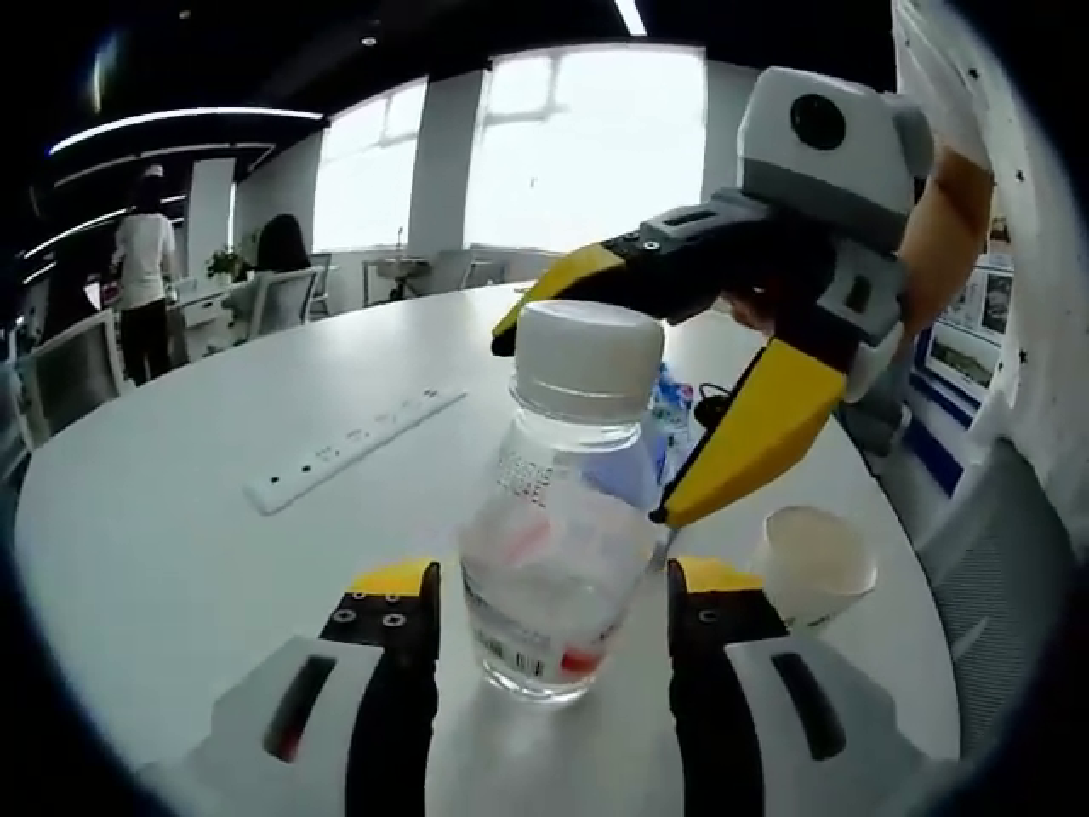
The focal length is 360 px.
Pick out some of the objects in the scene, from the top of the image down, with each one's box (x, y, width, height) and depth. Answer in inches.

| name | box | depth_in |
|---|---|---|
| gray office chair | [308, 254, 24, 64] | 85.6 |
| gray office chair | [458, 255, 49, 34] | 91.4 |
| gray office chair | [245, 267, 73, 75] | 48.7 |
| clear plastic bottle | [459, 301, 205, 402] | 3.0 |
| blue plastic package | [645, 363, 48, 124] | 16.2 |
| white power strip | [243, 388, 223, 126] | 9.0 |
| white paper cup | [750, 506, 128, 124] | 5.1 |

